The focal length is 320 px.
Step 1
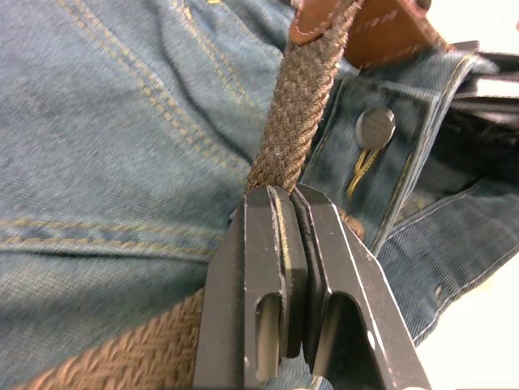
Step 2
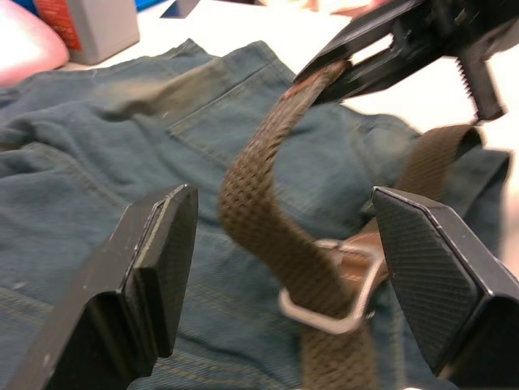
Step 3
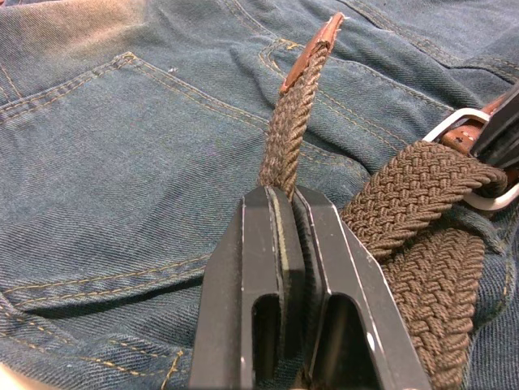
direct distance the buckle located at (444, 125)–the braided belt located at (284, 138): 0.101 m.
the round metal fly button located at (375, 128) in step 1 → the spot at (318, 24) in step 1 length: 0.041 m.
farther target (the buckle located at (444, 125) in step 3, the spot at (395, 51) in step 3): The spot at (395, 51) in step 3.
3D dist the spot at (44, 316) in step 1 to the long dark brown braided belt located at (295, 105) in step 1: 0.089 m.
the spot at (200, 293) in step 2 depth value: 0.190 m.
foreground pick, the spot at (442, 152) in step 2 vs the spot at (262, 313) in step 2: The spot at (262, 313) in step 2.
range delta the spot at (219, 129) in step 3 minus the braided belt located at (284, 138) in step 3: 0.093 m.
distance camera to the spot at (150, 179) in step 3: 0.167 m.
